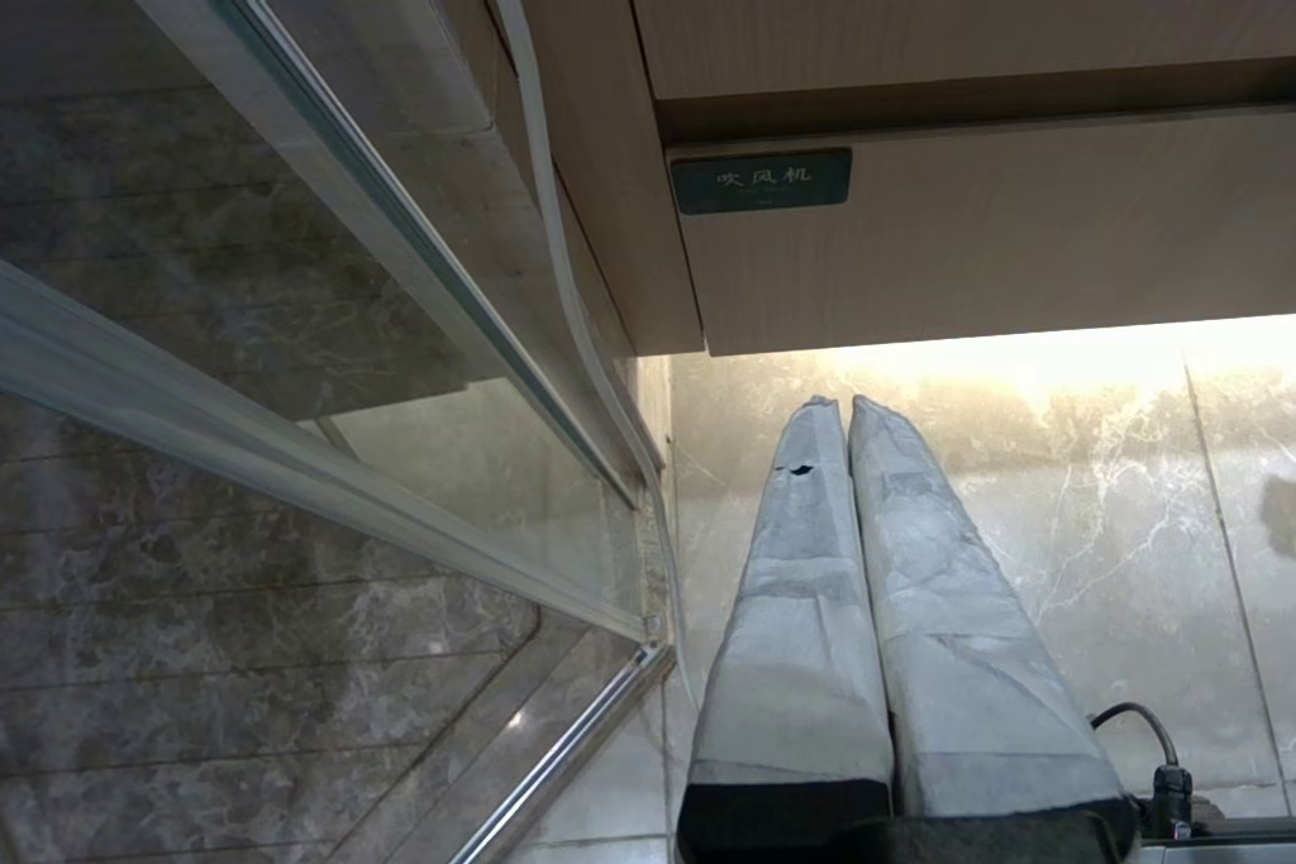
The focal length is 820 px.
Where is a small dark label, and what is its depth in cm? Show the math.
Position in the image: (761, 181)
Edges: (673, 188), (851, 174)
Apparent size = √((851 - 673)² + (188 - 174)²) = 179 px
Real size ≈ 10.2 cm
Depth = focal length × real size / apparent size = 820 × 10.2 / 179 = 46.7 cm
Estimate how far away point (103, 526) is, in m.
0.880
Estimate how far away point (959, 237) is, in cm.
55.1
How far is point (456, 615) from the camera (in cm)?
84.3
